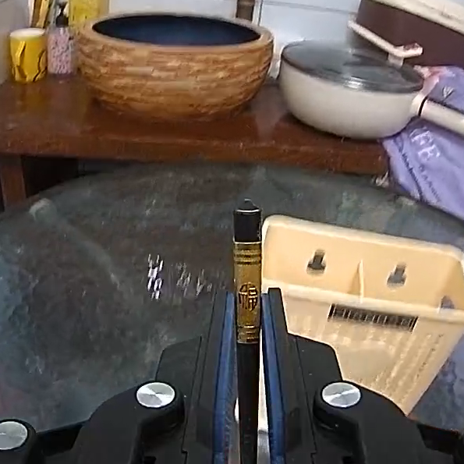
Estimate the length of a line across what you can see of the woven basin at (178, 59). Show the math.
Real size: about 36.1 cm
Opposite edges: (74, 64), (268, 72)
Size in the image = sqrt((268 - 74)^2 + (72 - 64)^2) = 194 px
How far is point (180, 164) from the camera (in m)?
0.722
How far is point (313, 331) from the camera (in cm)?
28.2
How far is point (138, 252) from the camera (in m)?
0.530
